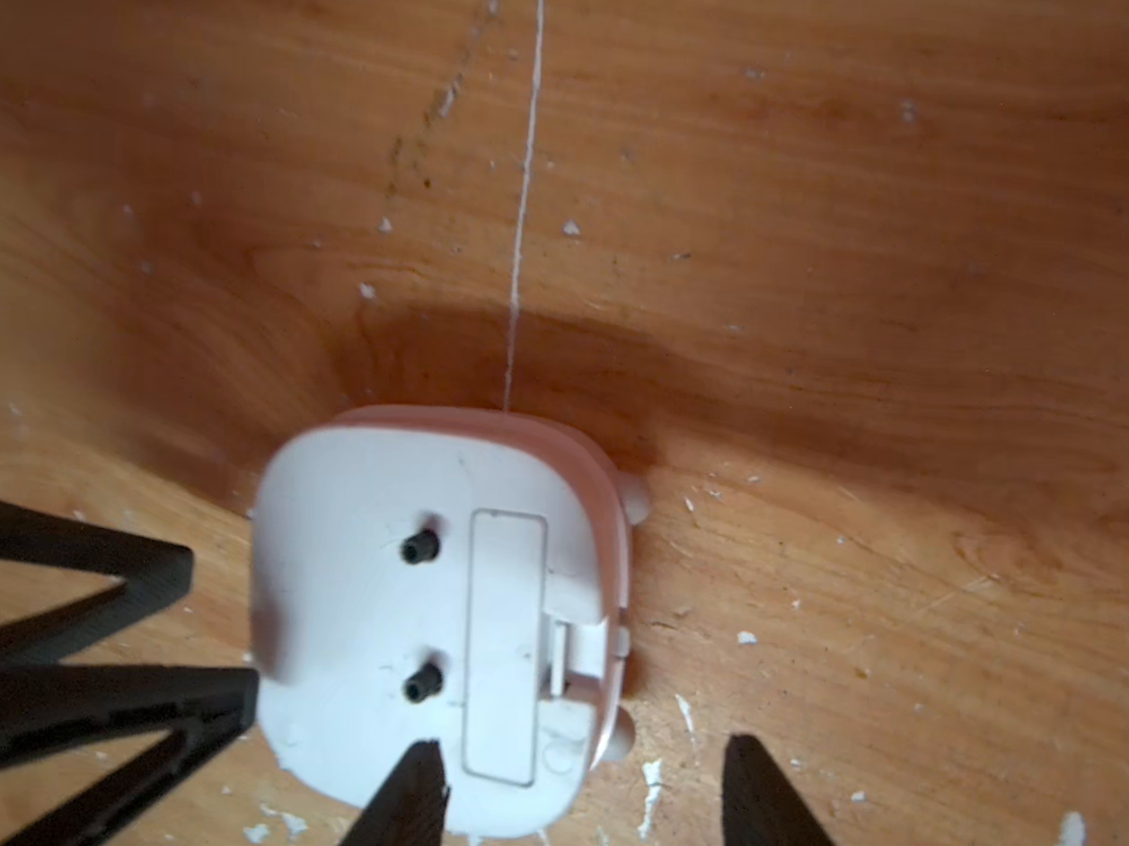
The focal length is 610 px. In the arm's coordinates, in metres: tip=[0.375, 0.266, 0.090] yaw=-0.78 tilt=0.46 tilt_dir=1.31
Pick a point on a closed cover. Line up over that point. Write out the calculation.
Closed cover: pixel (505, 640)
Spot straight below the gripper: (655, 609)
Offset right in the picture ≈ -0.028 m
Offset up in the picture ≈ 0.004 m
Picture right, in the arm's axes = (cos(yaw), sin(yaw)) = (cos(-0.78), sin(-0.78)) = (0.711, -0.703)
Picture up, in the arm's axes = (-sin(yaw), cos(yaw)) = (0.703, 0.711)
Move = offset right × picture right + offset up × picture up = -0.028 × (0.711, -0.703) + 0.004 × (0.703, 0.711) = (-0.017, 0.023) m
Target = tip + move = (0.375, 0.266) + (-0.017, 0.023) = (0.358, 0.289) m
Length of the move = √((-0.017)² + 0.023²) = 0.029 m
Lined up already (within 0.02 m)? 0.029 ≥ 0.02, so no
